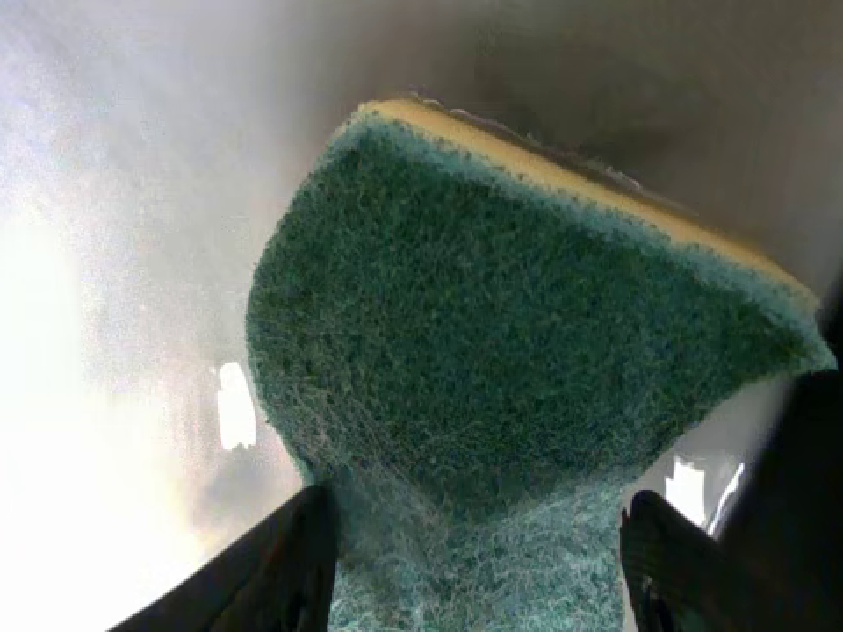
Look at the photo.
Operator: What is the two-direction offset between the gripper axis and the green sponge? Use a full sentence.
Robot: The gripper is lined up with the green sponge once it moves 0.004 meters to the right and 0.040 meters up.
Operator: Quick one: depth of the green sponge? Use a full sentence.
Robot: The green sponge appears at a camera distance of 0.070 meters.
